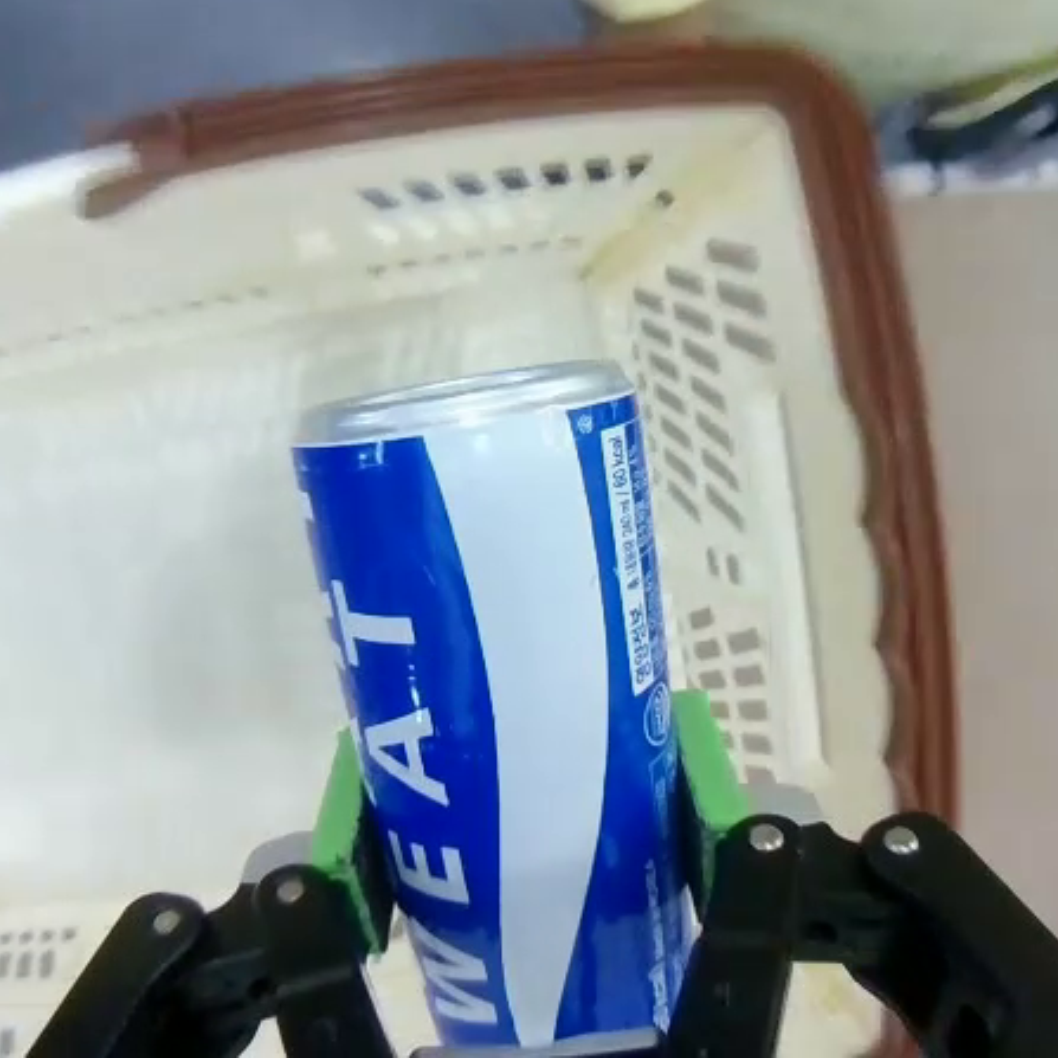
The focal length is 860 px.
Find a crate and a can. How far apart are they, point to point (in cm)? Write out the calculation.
Crate: at (41, 680), depth: about 31.9 cm
Can: at (479, 507), depth: about 10.5 cm
Difference in the image plane: about 19.8 cm
Depth difference = 31.9 - 10.5 = 21.4 cm
Distance = sqrt(difference in the image plane^2 + depth difference^2) = sqrt(19.8^2 + 21.4^2) = 29.2 cm
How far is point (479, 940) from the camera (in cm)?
11.6
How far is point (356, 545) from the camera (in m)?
0.111
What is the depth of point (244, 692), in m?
0.337
